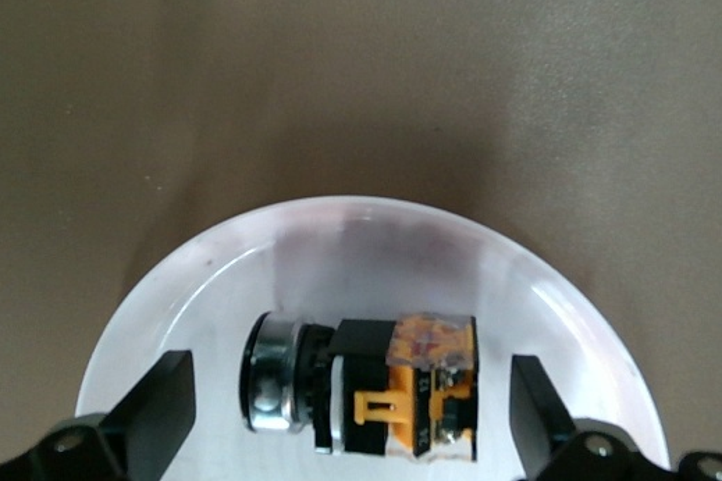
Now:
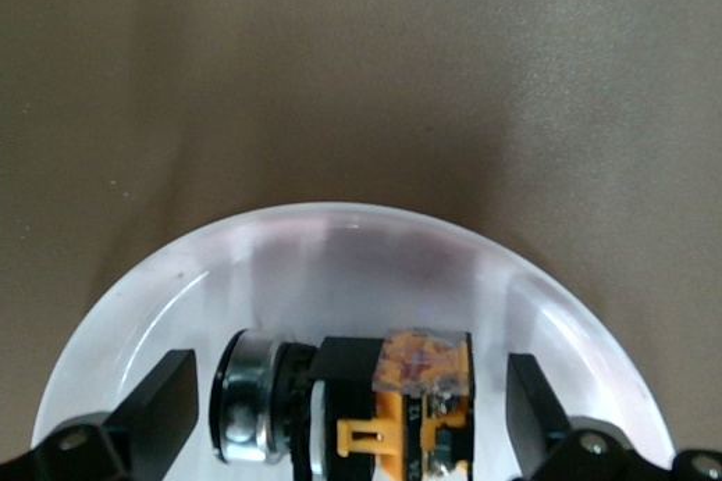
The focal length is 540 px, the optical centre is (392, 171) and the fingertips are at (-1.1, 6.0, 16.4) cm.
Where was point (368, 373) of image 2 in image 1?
[382, 350]
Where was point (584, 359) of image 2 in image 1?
[579, 340]
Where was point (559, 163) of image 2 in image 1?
[558, 161]
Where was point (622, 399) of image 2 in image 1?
[613, 375]
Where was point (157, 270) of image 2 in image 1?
[189, 257]
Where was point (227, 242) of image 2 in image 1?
[252, 232]
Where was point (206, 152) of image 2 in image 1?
[232, 149]
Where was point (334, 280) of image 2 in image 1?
[350, 267]
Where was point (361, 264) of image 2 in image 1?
[374, 253]
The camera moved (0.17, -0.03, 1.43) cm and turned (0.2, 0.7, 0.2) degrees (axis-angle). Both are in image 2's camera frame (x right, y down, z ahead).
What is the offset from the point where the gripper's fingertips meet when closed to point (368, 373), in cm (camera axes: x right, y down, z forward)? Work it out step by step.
Same point in image 1: (382, 350)
Lens distortion: small
With the camera's turn undone = (382, 350) rotated by (-0.2, -0.7, -0.2) degrees = (376, 352)
Parallax in y = 352 - 373 = -21 px
Pixels from centre = 352 - 171 = 181 px
Depth = (focal length × move down - pixels from centre × move ahead) / parallax = (540 × (-0.03) - 181 × 1.43) / (-21) = (-16.2 - 258.83) / (-21) = -275.03 / (-21) = 13.1 cm
Right of the camera = (x - centre x) × depth / focal length = (368 - 392) × 13.1 / 540 = -0.6 cm
Down from the camera = (y - centre y) × depth / focal length = (373 - 171) × 13.1 / 540 = 4.9 cm
Offset = (right, down, depth) - fingertips = (-0.6, 4.9, 13.1) - (-1.1, 6.0, 16.4) = (0.5, -1.1, -3.3) cm
Between the fingers? maybe
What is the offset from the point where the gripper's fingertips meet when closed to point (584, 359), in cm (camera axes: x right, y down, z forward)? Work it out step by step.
Same point in image 1: (579, 340)
Lens distortion: small
With the camera's turn undone = (579, 340) rotated by (-0.2, -0.7, -0.2) degrees = (572, 341)
Parallax in y = 341 - 359 = -18 px
Pixels from centre = 341 - 171 = 170 px
Depth = (focal length × move down - pixels from centre × move ahead) / parallax = (540 × (-0.03) - 170 × 1.43) / (-18) = (-16.2 - 243.1) / (-18) = -259.3 / (-18) = 14.4 cm
Right of the camera = (x - centre x) × depth / focal length = (584 - 392) × 14.4 / 540 = 5.1 cm
Down from the camera = (y - centre y) × depth / focal length = (359 - 171) × 14.4 / 540 = 5.0 cm
Offset = (right, down, depth) - fingertips = (5.1, 5.0, 14.4) - (-1.1, 6.0, 16.4) = (6.2, -1.0, -2.0) cm
Between the fingers? no
